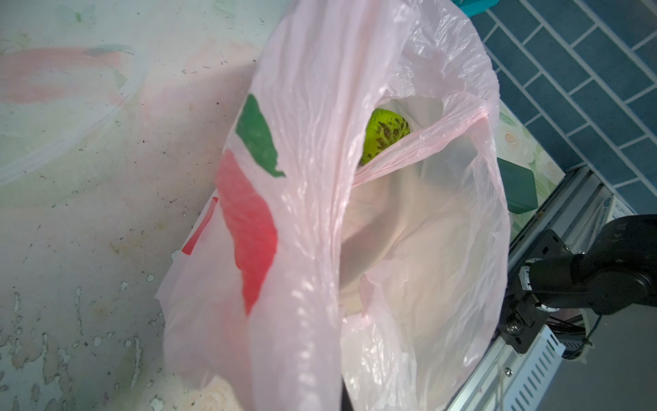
Input: Can you tell how far pixel column 145, row 299 is from the camera? Tell me briefly.
Output: Estimated at 23.3 cm.
Input: Work out how far pixel column 87, row 69 is from pixel column 145, row 299. Tell me briefly.
Output: Roughly 27.9 cm in a straight line.
Input: Give an estimate of the distance between pixel column 531, row 226 and pixel column 223, row 385. Tell me briefly.
Output: Straight line: 50.1 cm.
